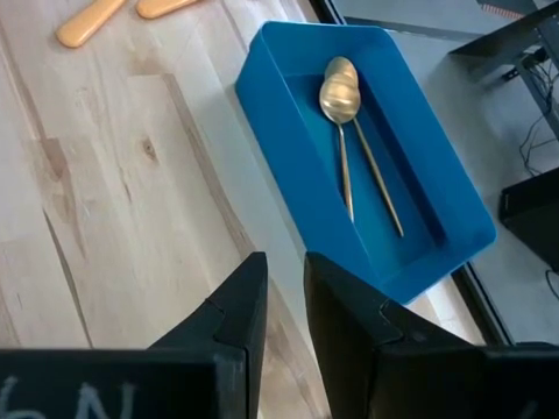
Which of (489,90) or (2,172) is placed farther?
(489,90)

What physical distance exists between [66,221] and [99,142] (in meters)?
0.065

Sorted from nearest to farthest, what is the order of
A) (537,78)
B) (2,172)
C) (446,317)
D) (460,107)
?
(2,172)
(446,317)
(460,107)
(537,78)

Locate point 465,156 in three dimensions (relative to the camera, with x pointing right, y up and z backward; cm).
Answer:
(111.1, 31.9, -232.5)

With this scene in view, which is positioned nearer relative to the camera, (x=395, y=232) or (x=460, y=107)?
(x=395, y=232)

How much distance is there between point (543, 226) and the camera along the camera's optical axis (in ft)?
7.119

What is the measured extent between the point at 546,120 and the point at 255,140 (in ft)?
10.286

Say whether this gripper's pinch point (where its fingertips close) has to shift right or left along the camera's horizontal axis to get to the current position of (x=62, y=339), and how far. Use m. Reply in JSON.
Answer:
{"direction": "left", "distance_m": 0.133}

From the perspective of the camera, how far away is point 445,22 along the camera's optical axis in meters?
2.819

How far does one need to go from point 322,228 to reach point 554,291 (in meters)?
2.583

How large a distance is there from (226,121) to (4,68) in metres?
0.171

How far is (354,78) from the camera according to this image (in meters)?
0.420

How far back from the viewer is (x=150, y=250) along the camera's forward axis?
26.3 cm

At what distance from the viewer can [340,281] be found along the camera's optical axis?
0.087 metres

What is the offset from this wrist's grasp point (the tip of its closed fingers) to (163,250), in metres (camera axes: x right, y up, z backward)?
(-0.087, -0.012, -0.158)

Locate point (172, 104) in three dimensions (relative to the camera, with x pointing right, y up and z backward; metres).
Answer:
(-0.091, 0.090, -0.315)

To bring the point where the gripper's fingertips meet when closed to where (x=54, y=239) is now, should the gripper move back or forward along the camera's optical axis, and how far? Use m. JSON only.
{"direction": "forward", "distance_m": 0.122}

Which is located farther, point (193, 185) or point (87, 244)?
point (193, 185)

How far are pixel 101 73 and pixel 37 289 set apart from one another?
17.2 centimetres

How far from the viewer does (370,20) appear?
7.457ft

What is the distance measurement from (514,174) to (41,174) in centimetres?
289.8

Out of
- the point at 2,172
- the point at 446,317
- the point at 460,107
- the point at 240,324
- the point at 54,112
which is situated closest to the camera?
the point at 240,324

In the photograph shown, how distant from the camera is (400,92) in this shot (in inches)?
16.80

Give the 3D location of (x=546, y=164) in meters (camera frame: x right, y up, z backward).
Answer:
(1.944, 0.327, -2.847)

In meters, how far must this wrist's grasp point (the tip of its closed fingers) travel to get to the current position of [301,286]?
0.216

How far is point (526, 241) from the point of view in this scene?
2297mm

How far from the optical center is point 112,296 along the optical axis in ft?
0.784
